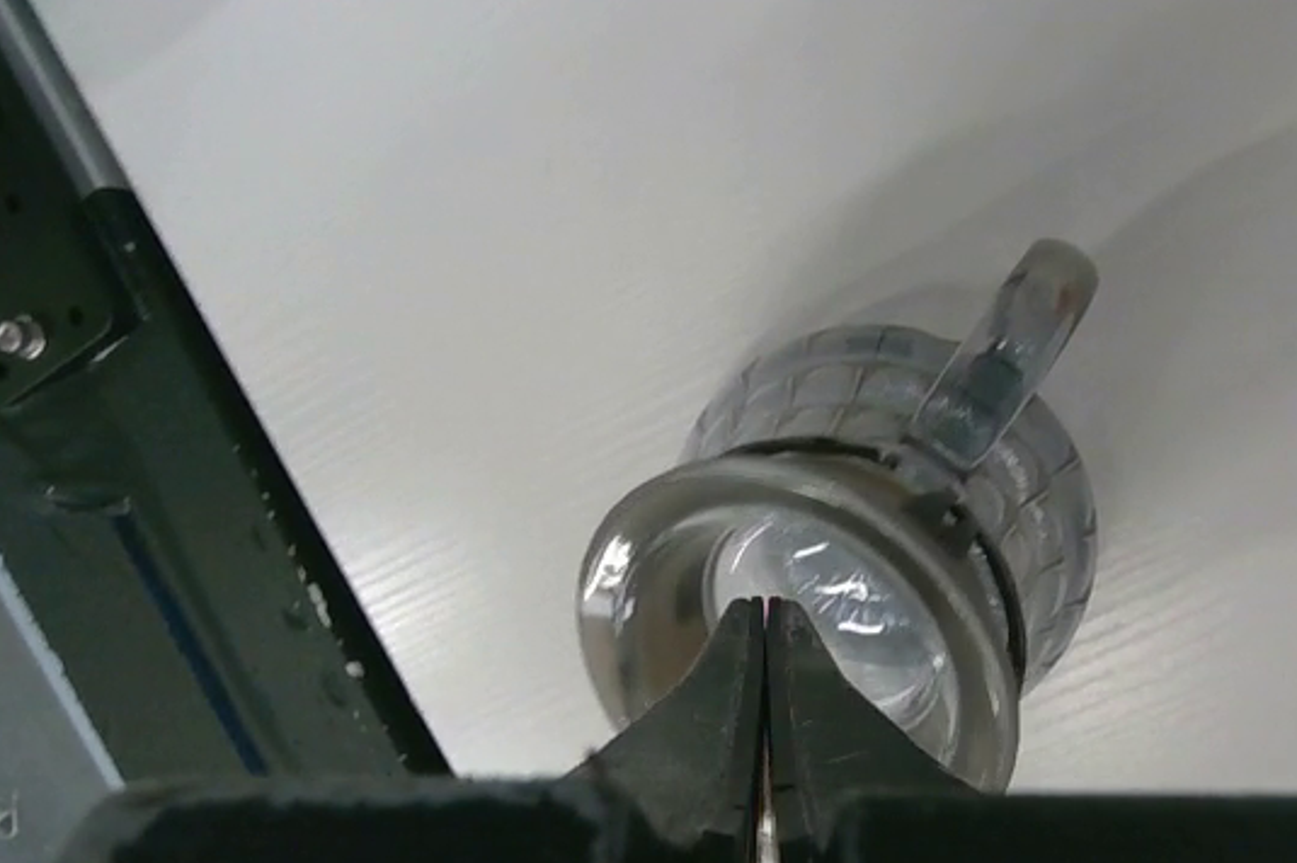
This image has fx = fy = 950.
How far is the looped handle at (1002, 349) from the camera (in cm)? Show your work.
Physical size ≈ 1.5 cm
Edge pixels: (973, 330), (1041, 376)
Apparent size = sqrt((1041 - 973)^2 + (376 - 330)^2) = 82 px
Distance = focal length * physical size / apparent size = 950 * 1.5 / 82 = 17.4 cm
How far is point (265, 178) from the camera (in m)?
0.288
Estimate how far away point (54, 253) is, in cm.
30.2
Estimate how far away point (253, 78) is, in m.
0.282
